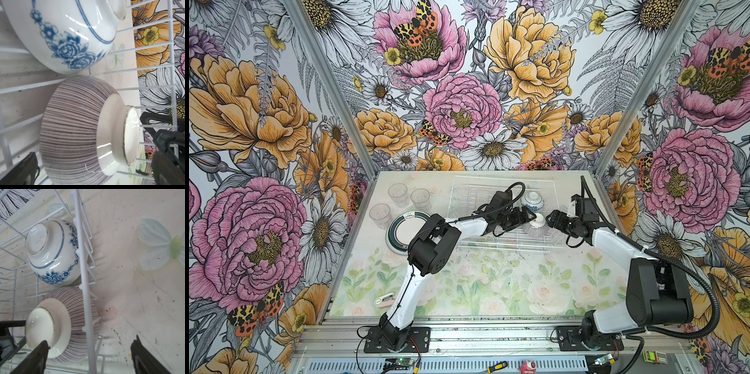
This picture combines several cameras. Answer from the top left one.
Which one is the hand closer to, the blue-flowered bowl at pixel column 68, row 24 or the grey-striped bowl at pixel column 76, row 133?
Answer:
grey-striped bowl
